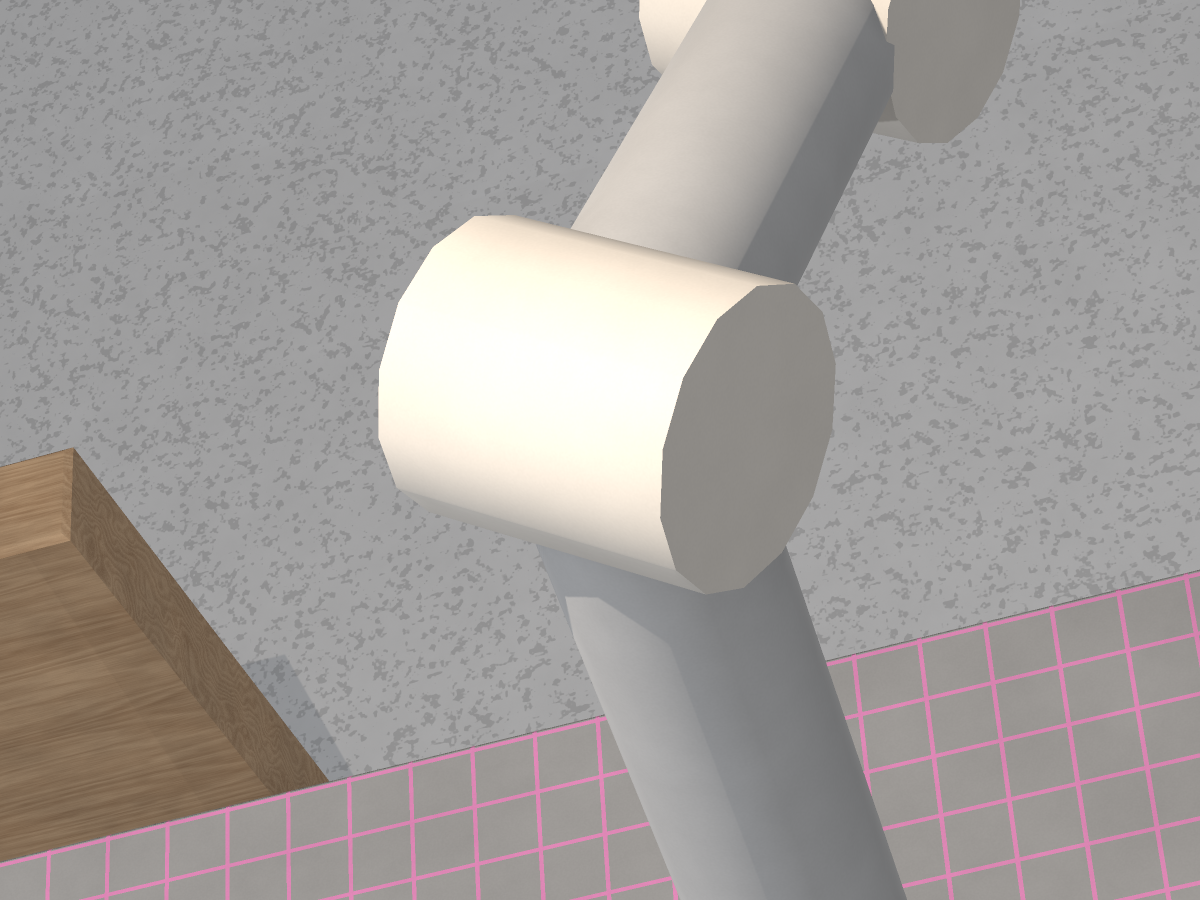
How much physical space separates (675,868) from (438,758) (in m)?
0.414

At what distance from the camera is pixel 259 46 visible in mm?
3263

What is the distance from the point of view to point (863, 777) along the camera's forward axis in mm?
1183

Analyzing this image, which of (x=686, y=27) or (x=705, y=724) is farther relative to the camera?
(x=686, y=27)

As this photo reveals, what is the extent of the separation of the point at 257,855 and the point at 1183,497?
4.072 feet

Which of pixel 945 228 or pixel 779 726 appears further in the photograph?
pixel 945 228

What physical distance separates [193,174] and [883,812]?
1.797 meters

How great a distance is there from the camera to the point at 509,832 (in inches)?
60.96

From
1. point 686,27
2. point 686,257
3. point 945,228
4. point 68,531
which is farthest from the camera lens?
point 945,228

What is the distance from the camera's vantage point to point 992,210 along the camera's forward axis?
2.900m

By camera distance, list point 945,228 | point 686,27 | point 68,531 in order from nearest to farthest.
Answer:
point 686,27, point 68,531, point 945,228

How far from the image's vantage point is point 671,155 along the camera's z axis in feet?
3.646

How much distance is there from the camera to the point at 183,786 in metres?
2.445

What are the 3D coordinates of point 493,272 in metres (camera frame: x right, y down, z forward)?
(-0.028, -0.047, 1.049)

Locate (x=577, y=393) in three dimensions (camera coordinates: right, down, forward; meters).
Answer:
(-0.006, -0.014, 1.022)

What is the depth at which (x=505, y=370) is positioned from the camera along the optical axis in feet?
3.392

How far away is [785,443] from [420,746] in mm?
1761

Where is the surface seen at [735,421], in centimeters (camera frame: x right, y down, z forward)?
(3.5, -0.7, 103.3)

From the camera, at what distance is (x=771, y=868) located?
1157mm

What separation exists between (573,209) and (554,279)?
2006 millimetres

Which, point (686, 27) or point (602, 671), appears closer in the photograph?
point (602, 671)

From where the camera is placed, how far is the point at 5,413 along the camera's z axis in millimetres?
3121

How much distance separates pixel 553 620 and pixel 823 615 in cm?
20.1
